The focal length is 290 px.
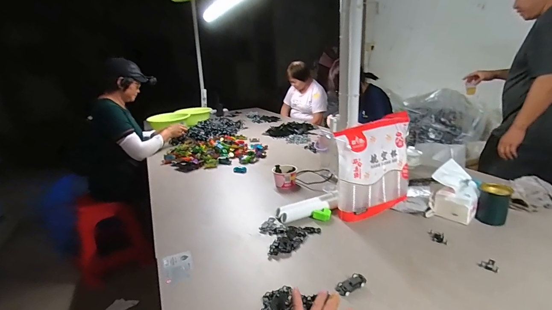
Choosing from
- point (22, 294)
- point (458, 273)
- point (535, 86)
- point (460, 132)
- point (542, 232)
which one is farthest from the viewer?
point (460, 132)

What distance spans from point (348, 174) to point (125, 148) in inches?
44.88

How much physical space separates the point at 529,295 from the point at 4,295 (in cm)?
210.0

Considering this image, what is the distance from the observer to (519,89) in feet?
4.559

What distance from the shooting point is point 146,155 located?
1498 mm

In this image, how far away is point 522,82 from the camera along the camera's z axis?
1.377 meters

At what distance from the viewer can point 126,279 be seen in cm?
152.7

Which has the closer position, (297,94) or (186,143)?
(186,143)

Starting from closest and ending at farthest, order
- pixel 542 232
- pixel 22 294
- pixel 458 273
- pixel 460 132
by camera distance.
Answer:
pixel 458 273, pixel 542 232, pixel 22 294, pixel 460 132

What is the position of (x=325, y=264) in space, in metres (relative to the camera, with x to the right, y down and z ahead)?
(0.116, 0.258, 0.681)

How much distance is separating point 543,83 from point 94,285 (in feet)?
7.516

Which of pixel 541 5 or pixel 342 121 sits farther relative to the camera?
pixel 541 5

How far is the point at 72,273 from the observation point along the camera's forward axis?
1568mm

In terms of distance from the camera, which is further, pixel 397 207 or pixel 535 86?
pixel 535 86

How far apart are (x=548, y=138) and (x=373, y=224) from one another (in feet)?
4.253

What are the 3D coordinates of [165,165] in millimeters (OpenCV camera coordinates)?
(-517, 49, 1356)

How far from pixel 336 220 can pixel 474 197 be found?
0.384 m

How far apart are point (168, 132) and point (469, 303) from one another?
60.34 inches

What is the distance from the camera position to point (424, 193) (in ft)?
3.087

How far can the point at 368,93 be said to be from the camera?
5.647 feet

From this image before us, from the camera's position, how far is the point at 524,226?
77.9 cm

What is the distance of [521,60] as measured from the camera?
137.6 centimetres

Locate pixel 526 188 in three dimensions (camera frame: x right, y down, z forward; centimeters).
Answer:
(78.1, 10.3, 90.1)
